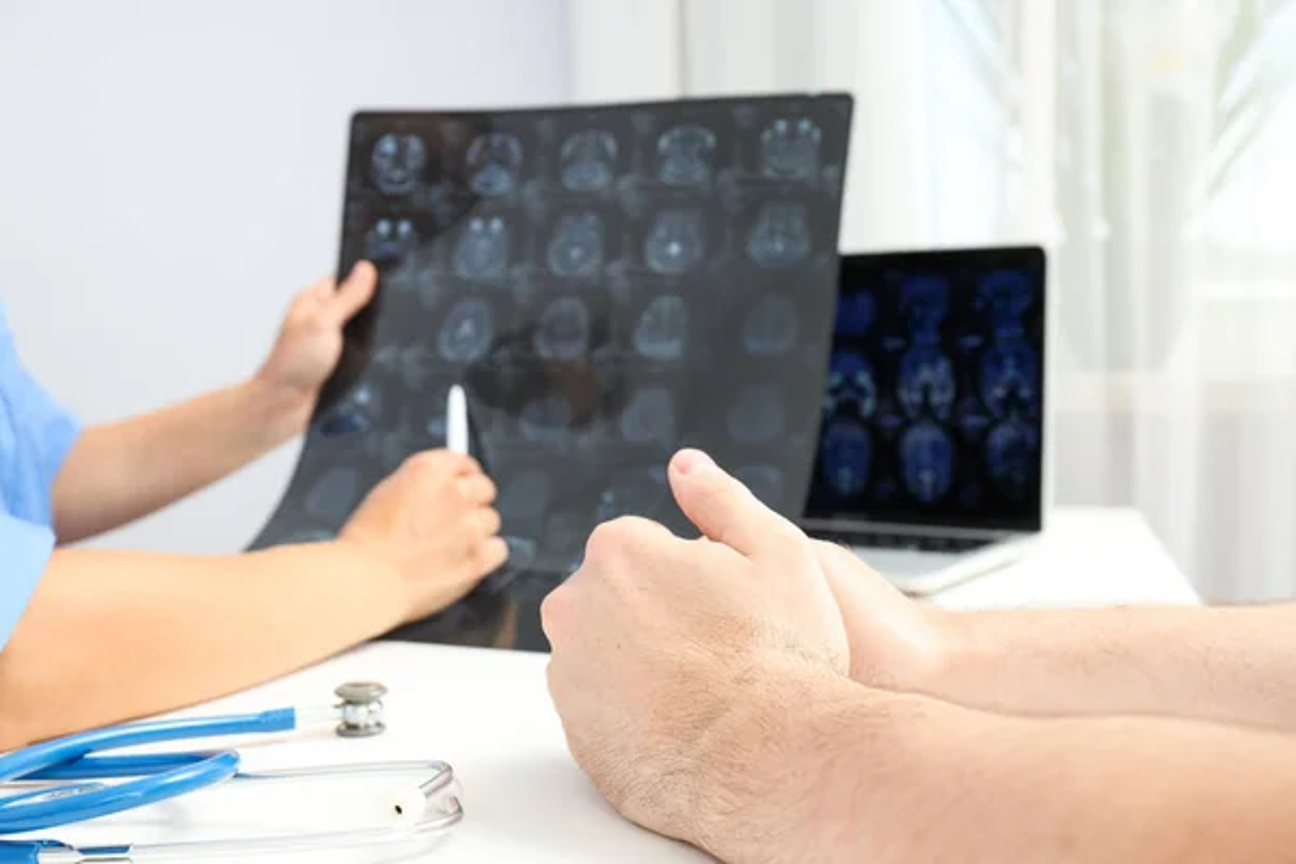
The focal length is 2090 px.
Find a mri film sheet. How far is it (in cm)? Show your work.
Pixel: (582, 320)
Edge pixels: (253, 545), (845, 147)
Span in pixels = √((845 − 253)² + (545 − 147)²) = 713 px
True span ≈ 42.9 cm
Depth = focal length × true span / span in pixels = 2090 × 42.9 / 713 = 125.8 cm
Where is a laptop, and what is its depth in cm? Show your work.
Pixel: (936, 415)
Edge pixels: (914, 592), (953, 251)
Span in pixels = √((953 − 914)² + (592 − 251)²) = 343 px
True span ≈ 24.0 cm
Depth = focal length × true span / span in pixels = 2090 × 24.0 / 343 = 146.2 cm
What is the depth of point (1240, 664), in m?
0.955
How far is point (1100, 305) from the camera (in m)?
1.789
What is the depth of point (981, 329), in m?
1.458
